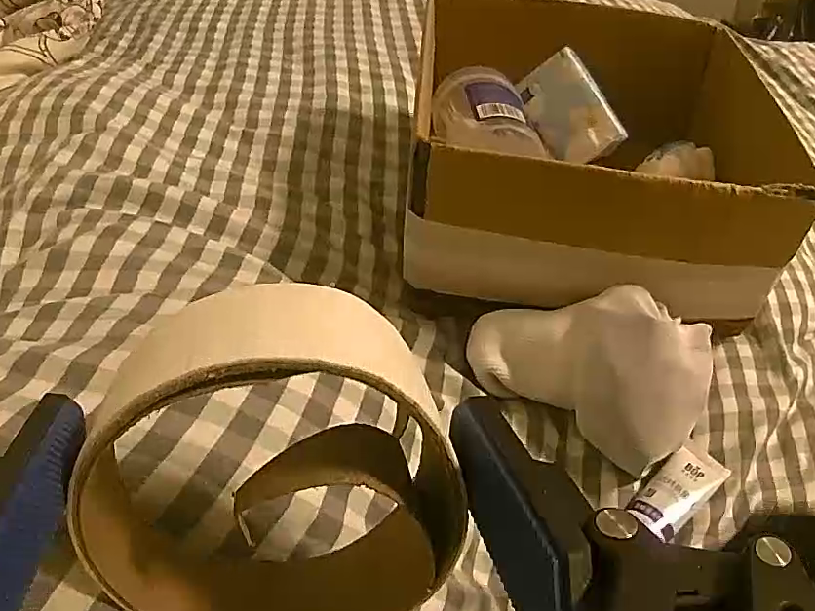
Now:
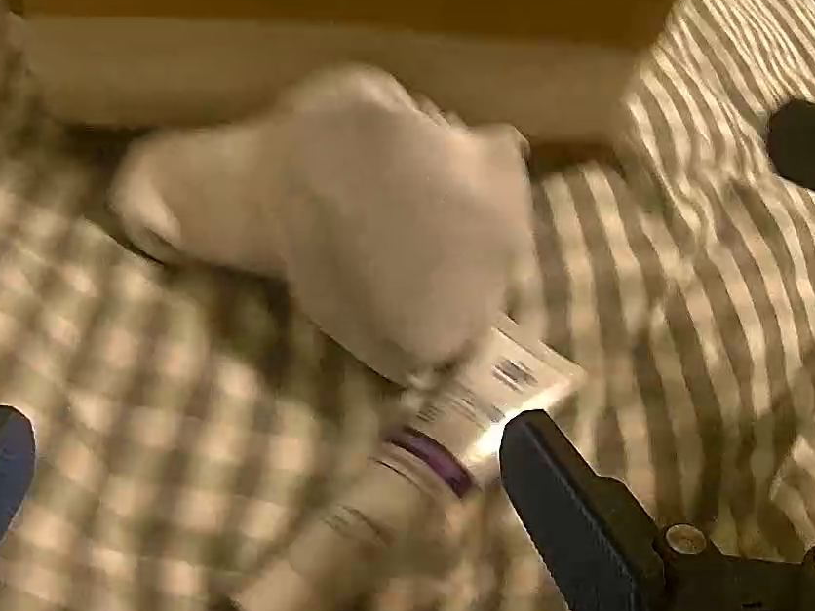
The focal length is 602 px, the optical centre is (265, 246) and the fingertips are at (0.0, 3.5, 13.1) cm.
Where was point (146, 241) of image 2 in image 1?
[487, 380]
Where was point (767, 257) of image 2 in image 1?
out of view
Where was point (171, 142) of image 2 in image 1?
[514, 319]
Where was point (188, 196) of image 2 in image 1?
[523, 356]
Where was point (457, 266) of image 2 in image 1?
[674, 410]
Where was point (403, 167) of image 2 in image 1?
[656, 354]
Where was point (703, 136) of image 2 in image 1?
[811, 311]
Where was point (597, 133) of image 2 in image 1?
[748, 318]
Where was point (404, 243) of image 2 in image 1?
[651, 397]
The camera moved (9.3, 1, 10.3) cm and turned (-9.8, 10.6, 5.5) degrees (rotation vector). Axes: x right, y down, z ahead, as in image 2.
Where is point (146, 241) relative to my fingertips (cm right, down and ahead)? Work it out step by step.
In image 1: (487, 380)
Lens distortion: too large to triangulate
Estimated depth ~ 18.3 cm
Right of the camera = (x - centre x) * depth / focal length = (146 - 265) * 18.3 / 602 = -3.6 cm
Down from the camera = (y - centre y) * depth / focal length = (241 - 246) * 18.3 / 602 = -0.2 cm
From the fingertips = (right, down, depth) - fingertips = (-3.6, -0.2, 18.3) - (0.0, 3.5, 13.1) = (-3.6, -3.7, 5.2) cm
Between the fingers? no
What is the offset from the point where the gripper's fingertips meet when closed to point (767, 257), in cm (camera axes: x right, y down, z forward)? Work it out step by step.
In image 1: out of view, so can't triangulate
Estimated depth ~ 17.1 cm
Right of the camera ~ 19.3 cm
Down from the camera ~ 0.4 cm
From the fingertips = (right, down, depth) - fingertips = (19.3, 0.4, 17.1) - (0.0, 3.5, 13.1) = (19.3, -3.1, 4.0) cm
Between the fingers? no
